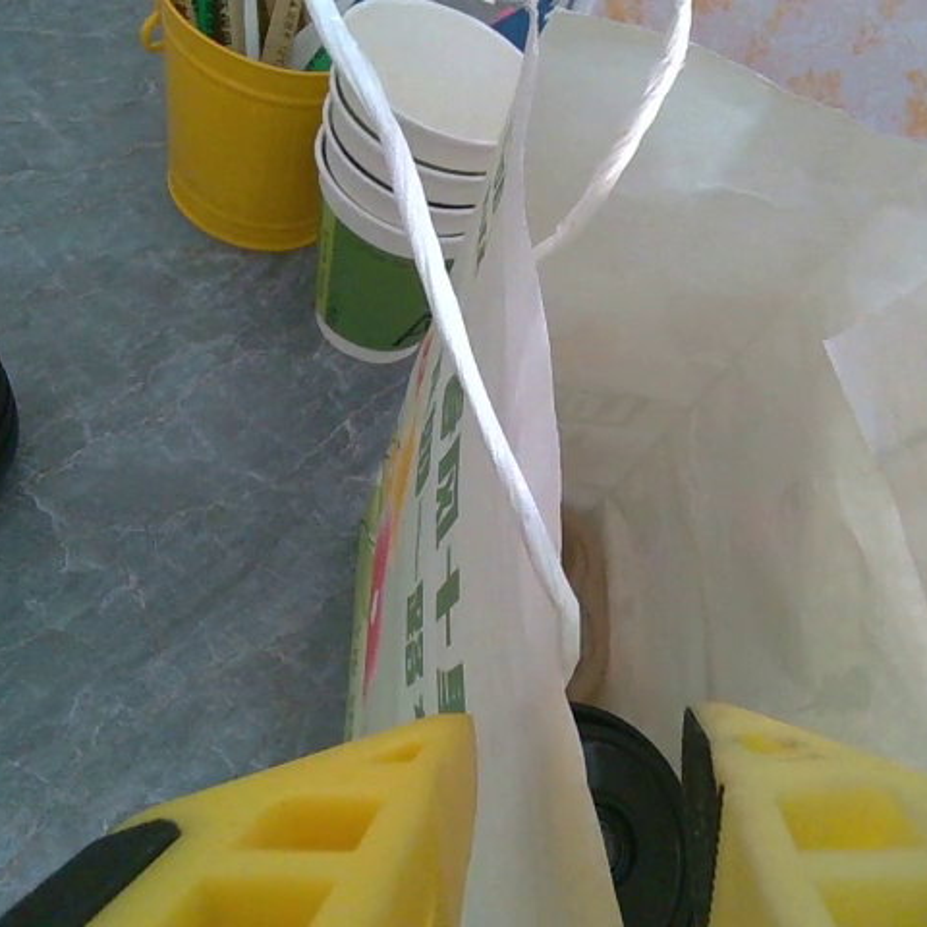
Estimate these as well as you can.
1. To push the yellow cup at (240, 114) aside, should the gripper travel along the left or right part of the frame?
left
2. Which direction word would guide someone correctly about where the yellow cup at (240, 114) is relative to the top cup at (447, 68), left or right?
left
